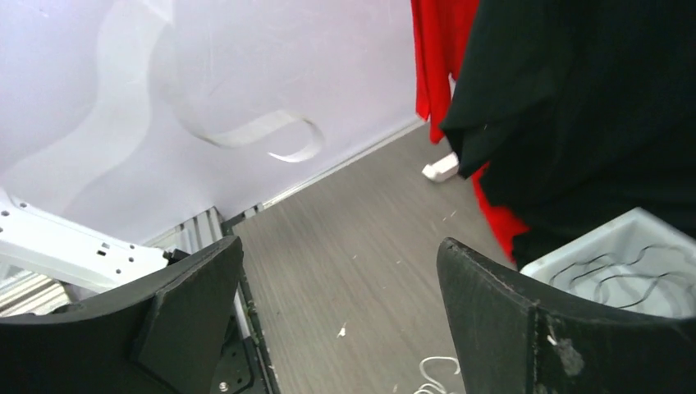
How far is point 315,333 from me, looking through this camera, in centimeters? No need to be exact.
47 cm
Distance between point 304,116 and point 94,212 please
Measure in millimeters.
440 mm
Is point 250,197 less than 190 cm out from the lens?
yes
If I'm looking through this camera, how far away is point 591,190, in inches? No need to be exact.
17 in
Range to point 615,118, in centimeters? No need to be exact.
31 cm
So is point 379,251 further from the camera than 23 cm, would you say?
yes
